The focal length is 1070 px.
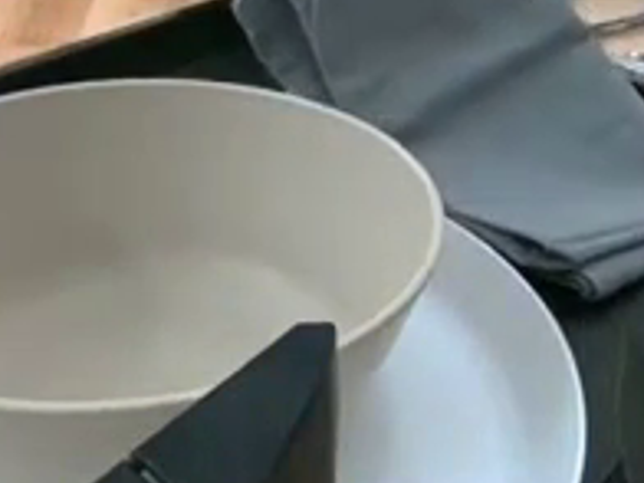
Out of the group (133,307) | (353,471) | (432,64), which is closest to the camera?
(353,471)

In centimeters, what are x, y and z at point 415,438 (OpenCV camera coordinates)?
(2.7, 5.6, 30.6)

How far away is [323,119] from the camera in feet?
1.091

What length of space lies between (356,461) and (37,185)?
0.134 meters

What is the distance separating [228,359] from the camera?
336 millimetres

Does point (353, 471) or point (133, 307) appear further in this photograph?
point (133, 307)

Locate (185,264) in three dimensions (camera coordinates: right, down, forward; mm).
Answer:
(-45, 7, 364)

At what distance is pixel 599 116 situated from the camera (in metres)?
0.462

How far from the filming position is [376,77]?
449 millimetres

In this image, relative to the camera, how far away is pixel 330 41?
437mm

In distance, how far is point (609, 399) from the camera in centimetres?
33.0

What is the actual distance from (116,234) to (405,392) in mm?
111

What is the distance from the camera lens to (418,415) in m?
0.313

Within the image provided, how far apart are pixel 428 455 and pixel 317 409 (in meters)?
0.220

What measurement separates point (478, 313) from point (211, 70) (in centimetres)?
26.1

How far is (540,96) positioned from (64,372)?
24.3 cm

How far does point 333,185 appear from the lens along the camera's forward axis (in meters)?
0.334

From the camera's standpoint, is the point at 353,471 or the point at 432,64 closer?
the point at 353,471

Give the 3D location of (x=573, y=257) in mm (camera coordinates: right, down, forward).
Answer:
(90, 6, 377)

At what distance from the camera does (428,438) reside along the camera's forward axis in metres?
0.305

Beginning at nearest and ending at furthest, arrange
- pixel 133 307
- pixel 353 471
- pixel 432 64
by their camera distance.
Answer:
1. pixel 353 471
2. pixel 133 307
3. pixel 432 64

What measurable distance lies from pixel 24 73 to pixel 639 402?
0.451m
